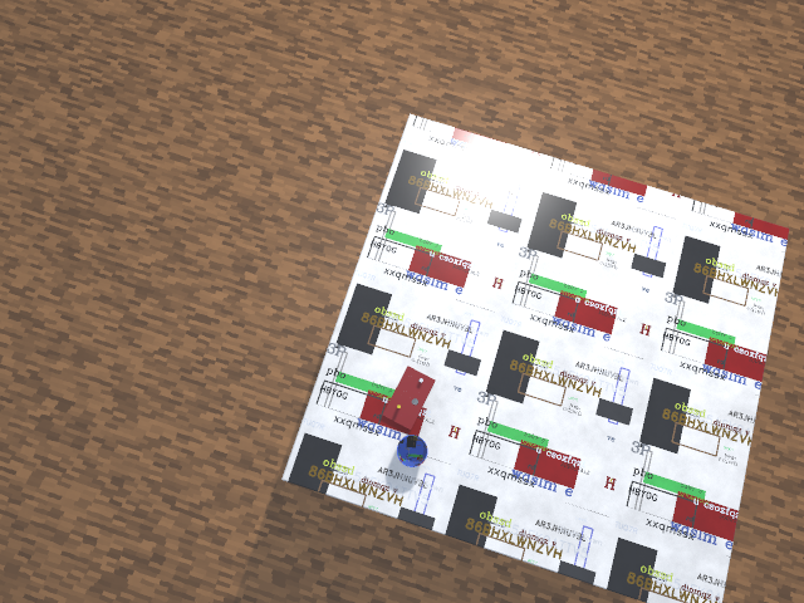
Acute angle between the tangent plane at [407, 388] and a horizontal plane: 0°
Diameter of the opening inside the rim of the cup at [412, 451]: 2 inches
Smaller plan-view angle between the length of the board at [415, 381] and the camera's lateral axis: 63°
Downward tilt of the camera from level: 79°
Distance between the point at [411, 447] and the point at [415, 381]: 4 inches
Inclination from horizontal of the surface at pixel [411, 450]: 0°
